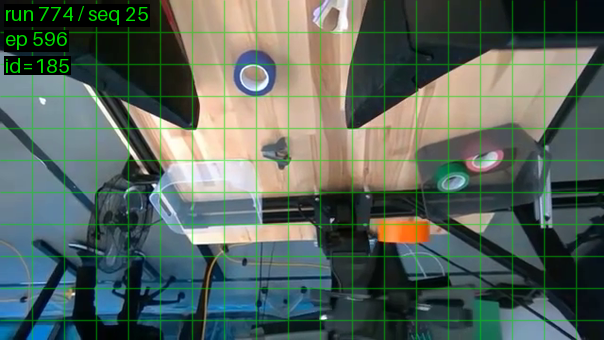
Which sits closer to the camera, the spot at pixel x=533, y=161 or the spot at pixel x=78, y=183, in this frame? The spot at pixel x=533, y=161
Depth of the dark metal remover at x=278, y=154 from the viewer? 0.57 m
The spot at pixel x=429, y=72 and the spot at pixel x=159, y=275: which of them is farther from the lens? The spot at pixel x=159, y=275
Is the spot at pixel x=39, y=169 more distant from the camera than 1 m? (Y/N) Y
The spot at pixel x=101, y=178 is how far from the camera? 2.03 m
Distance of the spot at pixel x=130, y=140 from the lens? 0.56 m
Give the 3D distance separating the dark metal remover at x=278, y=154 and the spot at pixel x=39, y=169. 2.19 m
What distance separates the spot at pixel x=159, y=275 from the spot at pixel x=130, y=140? 2.95 m
